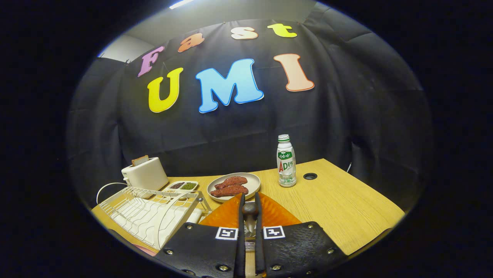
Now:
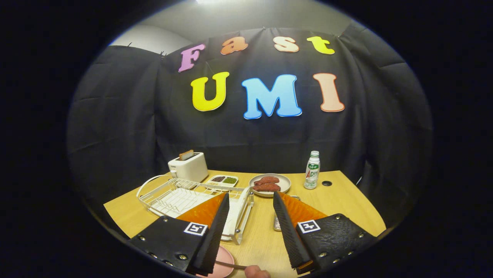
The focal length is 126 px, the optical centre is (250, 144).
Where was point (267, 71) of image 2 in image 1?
[222, 60]
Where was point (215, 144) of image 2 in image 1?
[173, 146]
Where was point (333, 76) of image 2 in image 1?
[297, 56]
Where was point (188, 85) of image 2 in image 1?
[145, 88]
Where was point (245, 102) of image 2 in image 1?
[200, 95]
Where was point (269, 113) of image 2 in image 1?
[225, 102]
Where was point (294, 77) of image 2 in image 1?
[251, 60]
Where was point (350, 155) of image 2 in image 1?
[332, 139]
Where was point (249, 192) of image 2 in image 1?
[197, 199]
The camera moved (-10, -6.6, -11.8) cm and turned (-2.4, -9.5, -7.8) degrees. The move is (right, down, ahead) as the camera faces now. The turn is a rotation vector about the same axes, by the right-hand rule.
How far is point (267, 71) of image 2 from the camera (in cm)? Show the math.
Match in image 1: (222, 60)
Lens distortion: too large to triangulate
Depth by eye ≈ 66.4 cm
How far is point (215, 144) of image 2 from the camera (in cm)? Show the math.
Match in image 1: (173, 146)
Lens distortion: too large to triangulate
Depth by eye ≈ 80.8 cm
